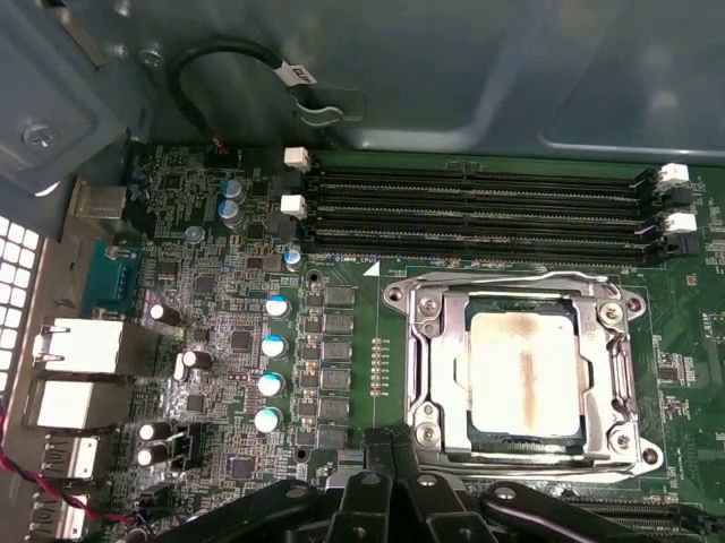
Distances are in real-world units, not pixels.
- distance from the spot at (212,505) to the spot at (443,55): 171 millimetres.
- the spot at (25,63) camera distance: 105 millimetres.
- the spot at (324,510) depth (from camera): 105 millimetres.
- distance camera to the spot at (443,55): 144 millimetres.
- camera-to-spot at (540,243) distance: 180 millimetres.
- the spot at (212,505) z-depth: 157 millimetres.
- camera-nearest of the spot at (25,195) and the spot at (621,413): The spot at (25,195).
